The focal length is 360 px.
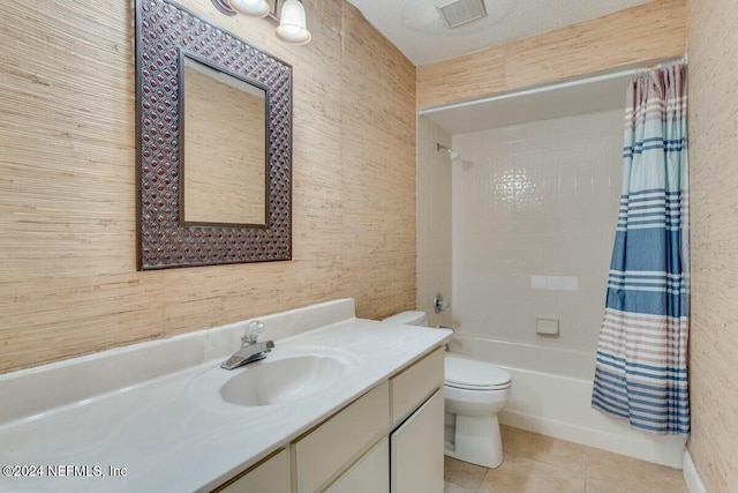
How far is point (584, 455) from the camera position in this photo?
6.48 ft

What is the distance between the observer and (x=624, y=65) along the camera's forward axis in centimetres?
194

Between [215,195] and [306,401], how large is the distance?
749mm

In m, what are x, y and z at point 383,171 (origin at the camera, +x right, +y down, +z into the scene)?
(0.09, -0.44, 2.13)

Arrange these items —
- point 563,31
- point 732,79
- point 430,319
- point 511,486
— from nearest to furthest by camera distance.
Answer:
point 732,79 < point 511,486 < point 563,31 < point 430,319

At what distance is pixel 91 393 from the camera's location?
88cm

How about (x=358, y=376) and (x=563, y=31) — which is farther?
(x=563, y=31)

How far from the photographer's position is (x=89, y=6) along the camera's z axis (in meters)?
0.92

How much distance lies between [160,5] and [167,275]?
2.61 ft

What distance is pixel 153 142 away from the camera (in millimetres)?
1039

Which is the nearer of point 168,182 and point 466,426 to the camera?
point 168,182

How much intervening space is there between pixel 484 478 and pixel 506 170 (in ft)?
7.25

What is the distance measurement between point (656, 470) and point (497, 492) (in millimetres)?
877

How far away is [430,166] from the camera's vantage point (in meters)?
2.74

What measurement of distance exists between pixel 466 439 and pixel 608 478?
2.26ft

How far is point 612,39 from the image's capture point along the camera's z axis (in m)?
1.96

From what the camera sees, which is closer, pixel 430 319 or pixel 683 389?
pixel 683 389

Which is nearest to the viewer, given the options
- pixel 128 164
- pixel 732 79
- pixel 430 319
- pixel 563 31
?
pixel 128 164

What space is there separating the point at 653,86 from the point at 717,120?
615mm

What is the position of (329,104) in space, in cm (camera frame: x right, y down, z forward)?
(-19, -68, 173)

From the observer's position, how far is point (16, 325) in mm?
812

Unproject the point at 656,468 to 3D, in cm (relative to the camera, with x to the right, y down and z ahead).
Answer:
(149, 114, 186)

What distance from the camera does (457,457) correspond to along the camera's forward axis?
77.2 inches
